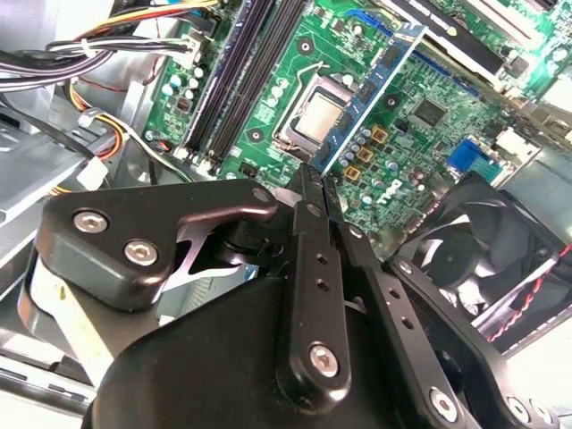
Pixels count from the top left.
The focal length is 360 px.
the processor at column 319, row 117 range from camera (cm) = 26.6
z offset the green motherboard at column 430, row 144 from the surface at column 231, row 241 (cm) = 16.6
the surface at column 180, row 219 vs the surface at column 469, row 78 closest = surface at column 180, row 219
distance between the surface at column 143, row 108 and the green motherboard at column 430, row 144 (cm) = 23.0
